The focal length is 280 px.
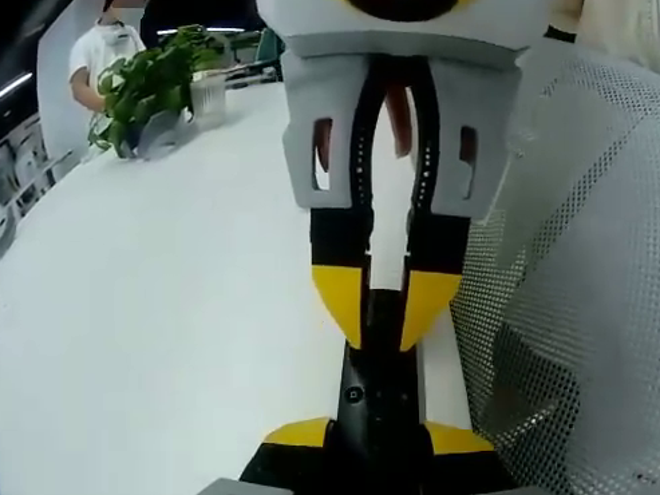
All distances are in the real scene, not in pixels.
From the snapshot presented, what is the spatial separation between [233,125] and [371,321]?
59.2 centimetres

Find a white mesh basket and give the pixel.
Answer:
[633,312]

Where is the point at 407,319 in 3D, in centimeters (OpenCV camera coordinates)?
(3.3, 3.1, 11.5)

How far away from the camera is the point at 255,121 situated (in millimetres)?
584

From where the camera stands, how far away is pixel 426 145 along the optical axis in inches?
3.71

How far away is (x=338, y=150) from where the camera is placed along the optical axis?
0.098m

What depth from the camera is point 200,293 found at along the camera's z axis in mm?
187

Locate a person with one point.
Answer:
(105, 51)

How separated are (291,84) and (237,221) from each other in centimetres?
18.2

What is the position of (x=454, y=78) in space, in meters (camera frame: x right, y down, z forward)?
(0.039, -0.060, 0.078)

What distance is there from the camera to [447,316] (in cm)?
15.9

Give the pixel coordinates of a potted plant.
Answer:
[151, 87]

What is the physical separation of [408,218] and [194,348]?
0.468ft

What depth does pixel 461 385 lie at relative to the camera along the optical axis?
0.403 ft

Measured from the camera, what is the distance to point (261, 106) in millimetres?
743

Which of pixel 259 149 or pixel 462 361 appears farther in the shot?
pixel 259 149

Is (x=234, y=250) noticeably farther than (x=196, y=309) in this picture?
Yes

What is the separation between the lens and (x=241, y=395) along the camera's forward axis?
5.08 inches

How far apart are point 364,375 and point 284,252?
12.0cm

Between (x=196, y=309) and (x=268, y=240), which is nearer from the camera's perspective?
(x=196, y=309)
